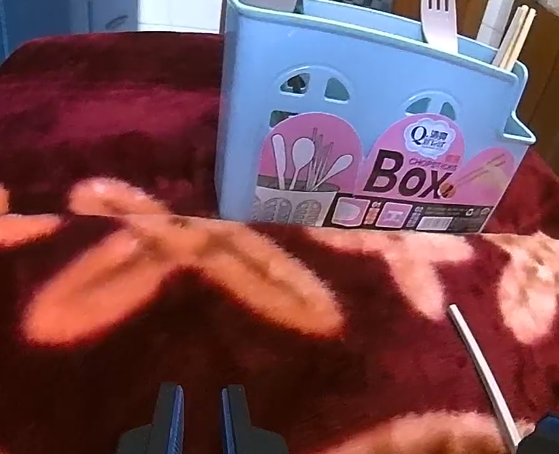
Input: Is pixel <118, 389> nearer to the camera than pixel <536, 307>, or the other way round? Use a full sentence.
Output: Of pixel <536, 307> and pixel <118, 389>, the lower depth value goes to pixel <118, 389>.
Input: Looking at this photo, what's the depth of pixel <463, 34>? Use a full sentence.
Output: The camera is separated from pixel <463, 34> by 49.5 inches.
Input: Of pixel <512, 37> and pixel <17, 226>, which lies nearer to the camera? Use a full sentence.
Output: In this photo, of pixel <512, 37> and pixel <17, 226>, the one closer to the camera is pixel <17, 226>.
